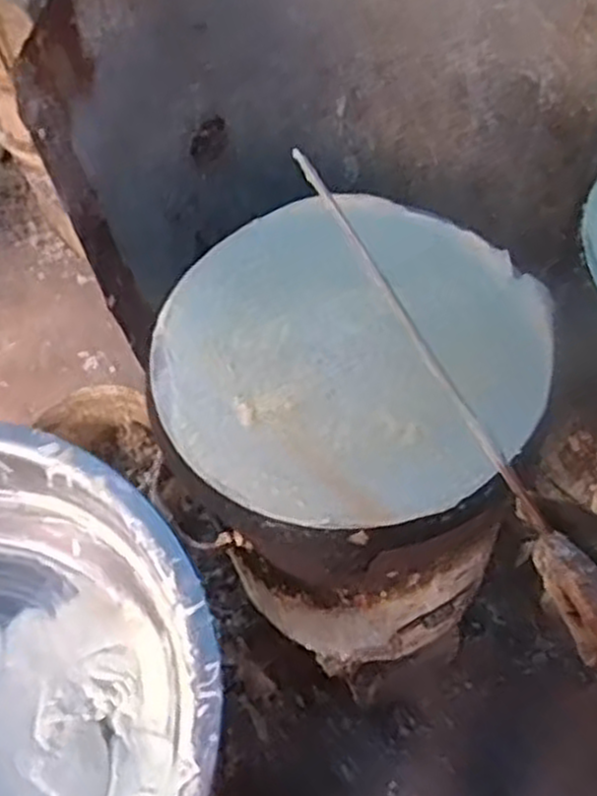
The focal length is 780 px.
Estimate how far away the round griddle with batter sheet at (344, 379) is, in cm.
73.9
